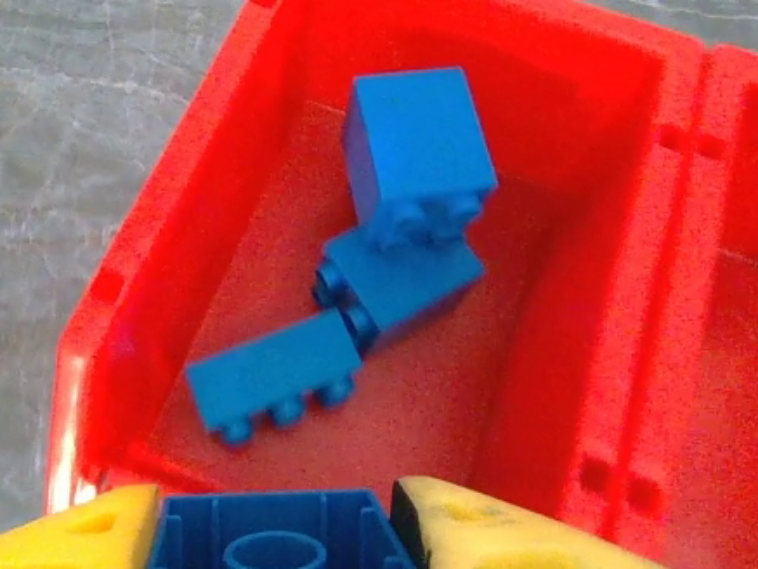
Question: To help someone find the blue brick at 385,290, should I tell them to look left of the small blue lego at 269,375 in the image?
Answer: no

Question: If this photo were mirrored left to right, would the part of the red tray at 552,394 end up on the right half?
Answer: no

Question: If this photo is mirrored horizontally, which side of the small blue lego at 269,375 will the blue brick at 385,290 be on, left or right?
Answer: left

Question: One statement says the red tray at 552,394 is right of the image centre; another says it is left. Which should be accepted, the second or the first?
Answer: the first

